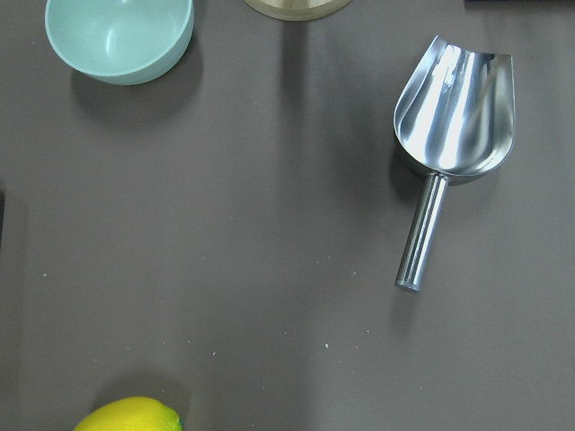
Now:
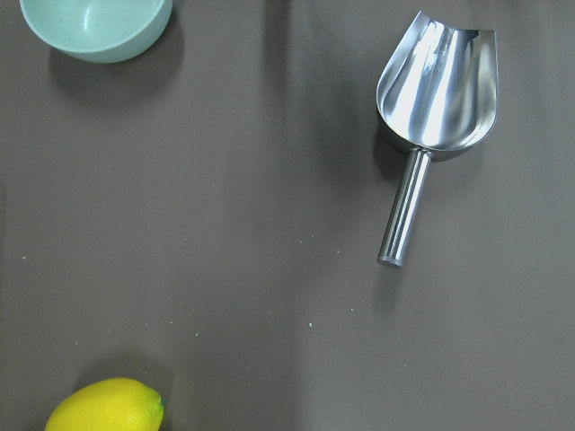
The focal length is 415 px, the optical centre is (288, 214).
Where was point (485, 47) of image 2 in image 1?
[501, 71]
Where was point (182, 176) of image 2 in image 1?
[200, 196]
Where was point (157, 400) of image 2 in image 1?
[175, 419]
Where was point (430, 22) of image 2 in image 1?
[447, 45]
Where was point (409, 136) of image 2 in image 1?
[426, 161]
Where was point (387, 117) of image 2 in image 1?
[404, 140]
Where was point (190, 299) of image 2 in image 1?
[208, 318]
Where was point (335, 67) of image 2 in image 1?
[352, 89]
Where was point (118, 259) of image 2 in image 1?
[136, 278]
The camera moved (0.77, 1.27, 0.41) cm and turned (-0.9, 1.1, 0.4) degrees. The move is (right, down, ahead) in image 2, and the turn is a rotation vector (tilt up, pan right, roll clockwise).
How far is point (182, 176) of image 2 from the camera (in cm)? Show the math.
Match in image 1: (200, 196)
Lens distortion: small
With the camera's turn undone = (200, 196) rotated by (0.9, -1.1, -0.4) degrees = (191, 190)
Shift in y = 190 − 176 = 14 px
Pixels from centre = 190 − 214 = -24 px
Depth = (focal length × move down − pixels from centre × move ahead) ÷ shift = (415 × 1.27 − (-24) × 0.41) ÷ 14 = (527.05 − (-9.84)) ÷ 14 = 536.89 ÷ 14 = 38.3 cm
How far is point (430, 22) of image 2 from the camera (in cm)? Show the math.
Match in image 1: (447, 45)
Lens distortion: small
With the camera's turn undone = (447, 45) rotated by (0.9, -1.1, -0.4) degrees = (438, 38)
Shift in y = 38 − 22 = 16 px
Pixels from centre = 38 − 214 = -176 px
Depth = (focal length × move down − pixels from centre × move ahead) ÷ shift = (415 × 1.27 − (-176) × 0.41) ÷ 16 = (527.05 − (-72.16)) ÷ 16 = 599.21 ÷ 16 = 37.5 cm
